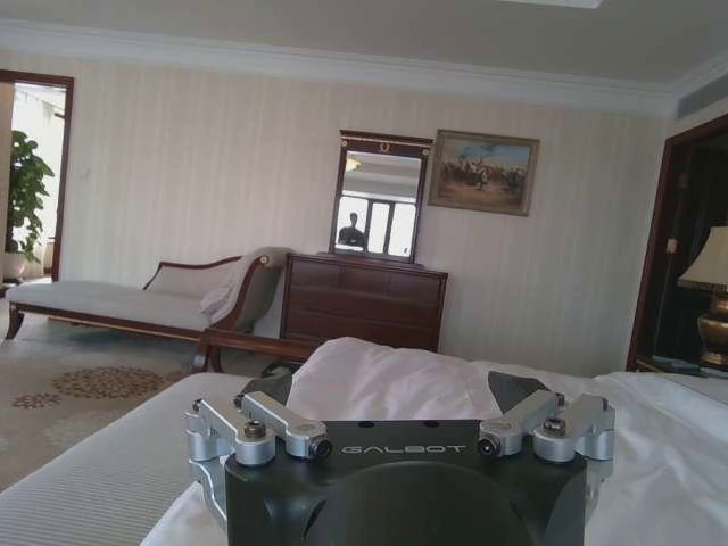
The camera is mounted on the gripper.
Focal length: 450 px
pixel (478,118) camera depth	139.6 inches
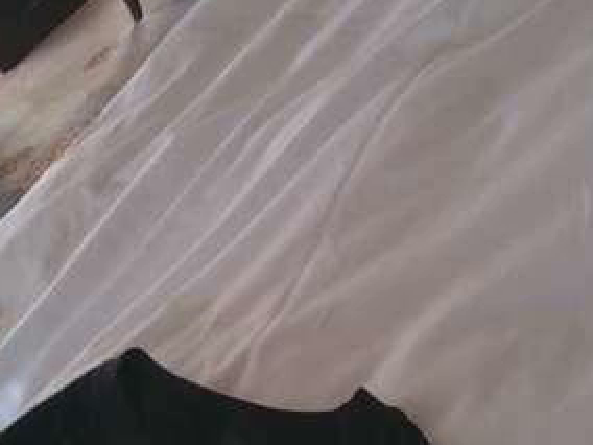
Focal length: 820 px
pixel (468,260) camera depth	17.3 inches
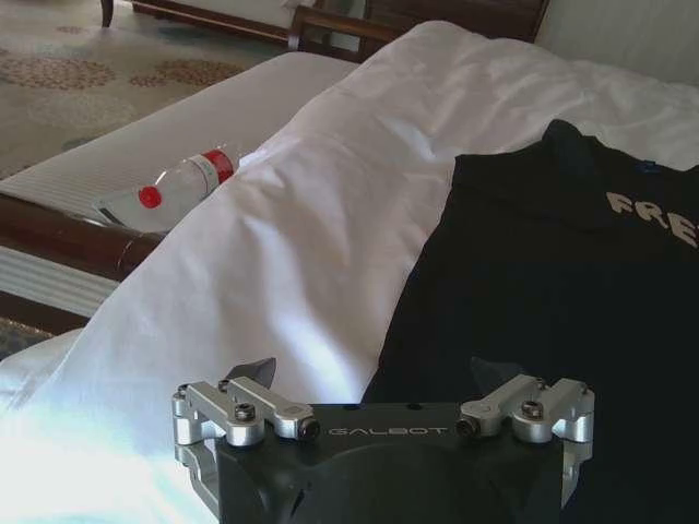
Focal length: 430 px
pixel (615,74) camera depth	51.6 inches
